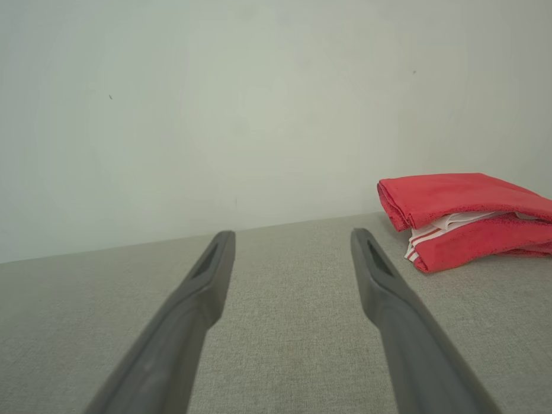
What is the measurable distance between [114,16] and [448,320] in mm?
701

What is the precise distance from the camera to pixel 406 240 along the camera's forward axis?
366mm

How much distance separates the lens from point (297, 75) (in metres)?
0.56

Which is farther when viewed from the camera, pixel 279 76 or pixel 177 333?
pixel 279 76

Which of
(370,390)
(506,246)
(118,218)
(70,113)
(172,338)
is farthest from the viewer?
(118,218)

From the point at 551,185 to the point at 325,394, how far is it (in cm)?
71.2

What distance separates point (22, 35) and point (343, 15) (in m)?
0.59

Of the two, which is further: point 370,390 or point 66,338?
point 66,338

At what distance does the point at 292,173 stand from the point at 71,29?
0.48 m

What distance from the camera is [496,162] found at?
1.887ft

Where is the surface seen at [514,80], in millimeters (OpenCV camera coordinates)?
(457, -245, 526)

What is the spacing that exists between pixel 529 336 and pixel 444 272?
0.10 metres

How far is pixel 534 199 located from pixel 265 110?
46.2cm

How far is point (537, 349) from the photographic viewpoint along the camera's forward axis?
191 millimetres

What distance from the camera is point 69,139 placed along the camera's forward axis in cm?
64.2

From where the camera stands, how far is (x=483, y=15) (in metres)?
0.50

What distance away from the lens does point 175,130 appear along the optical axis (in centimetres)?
61.8

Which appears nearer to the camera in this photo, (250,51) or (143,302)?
(143,302)

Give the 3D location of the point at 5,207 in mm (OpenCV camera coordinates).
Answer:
(-620, 1, 706)

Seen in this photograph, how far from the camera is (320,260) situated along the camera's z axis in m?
0.35

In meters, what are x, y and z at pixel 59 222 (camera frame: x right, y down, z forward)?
(-0.498, 0.038, 0.709)

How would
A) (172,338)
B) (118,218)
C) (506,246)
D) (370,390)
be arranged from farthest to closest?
(118,218) > (506,246) > (370,390) > (172,338)

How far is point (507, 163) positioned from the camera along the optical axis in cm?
57.4
